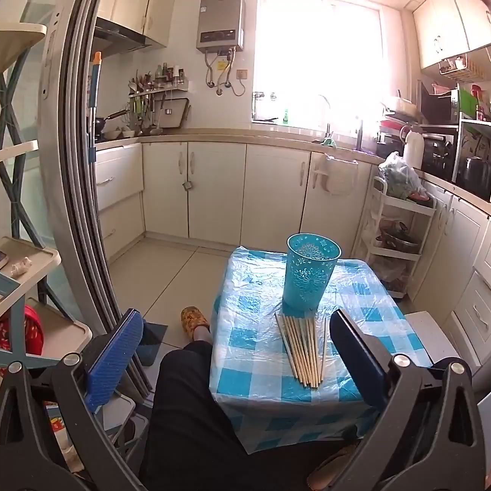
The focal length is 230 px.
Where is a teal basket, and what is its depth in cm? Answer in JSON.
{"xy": [311, 285], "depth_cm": 49.4}
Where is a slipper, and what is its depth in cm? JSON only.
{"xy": [191, 316], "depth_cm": 92.6}
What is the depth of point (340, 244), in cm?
135.2
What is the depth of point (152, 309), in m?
1.08
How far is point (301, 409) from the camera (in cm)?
32.2
